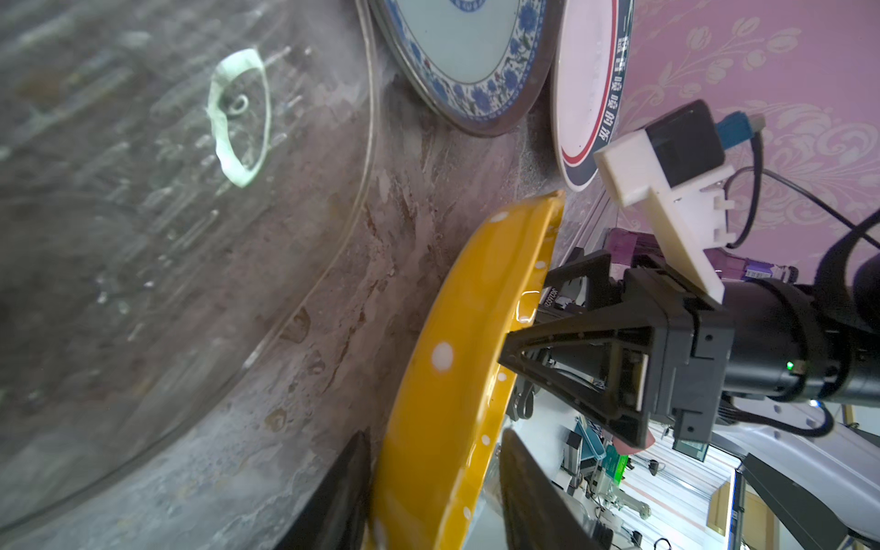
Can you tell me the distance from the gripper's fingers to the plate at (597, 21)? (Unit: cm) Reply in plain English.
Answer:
32.0 centimetres.
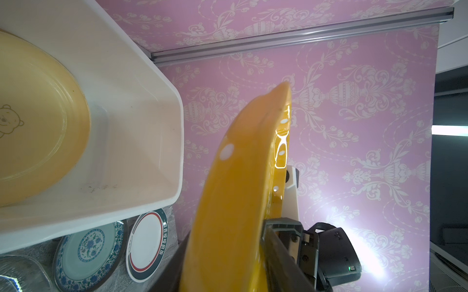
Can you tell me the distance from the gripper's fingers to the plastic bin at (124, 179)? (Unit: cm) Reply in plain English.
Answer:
36.5 centimetres.
